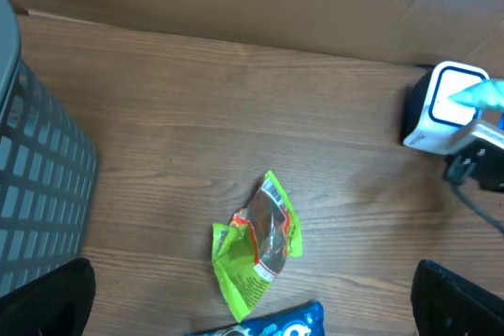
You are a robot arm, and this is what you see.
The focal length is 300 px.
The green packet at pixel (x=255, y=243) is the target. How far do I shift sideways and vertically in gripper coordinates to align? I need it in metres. 0.01 m to the right / 0.19 m down
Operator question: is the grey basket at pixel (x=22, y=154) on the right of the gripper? No
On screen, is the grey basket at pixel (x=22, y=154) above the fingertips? Yes
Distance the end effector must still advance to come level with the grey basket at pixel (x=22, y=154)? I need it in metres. ~0.18 m
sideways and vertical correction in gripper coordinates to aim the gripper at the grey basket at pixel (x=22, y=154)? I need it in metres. 0.21 m to the left / 0.04 m down
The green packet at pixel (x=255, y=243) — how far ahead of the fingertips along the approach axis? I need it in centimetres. ~25 cm
